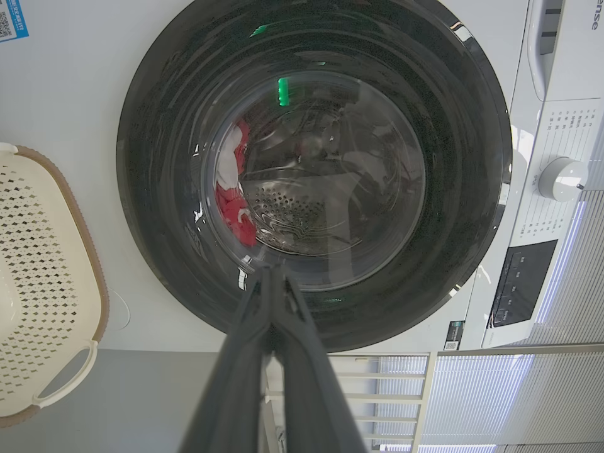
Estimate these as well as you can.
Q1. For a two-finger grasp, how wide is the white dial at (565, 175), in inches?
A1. 2.0 inches

